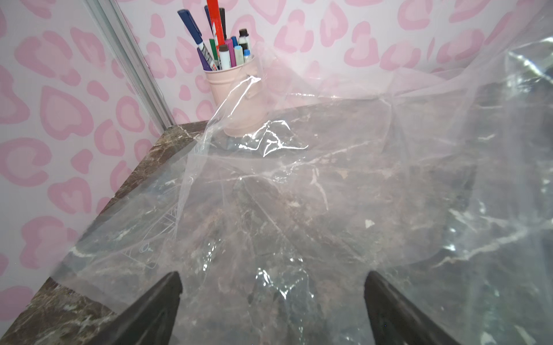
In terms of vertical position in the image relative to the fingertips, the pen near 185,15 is further up.
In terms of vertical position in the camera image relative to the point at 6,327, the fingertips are further up.
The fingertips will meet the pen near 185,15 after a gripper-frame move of 11.7 centimetres to the left, 14.9 centimetres up and 26.7 centimetres forward.
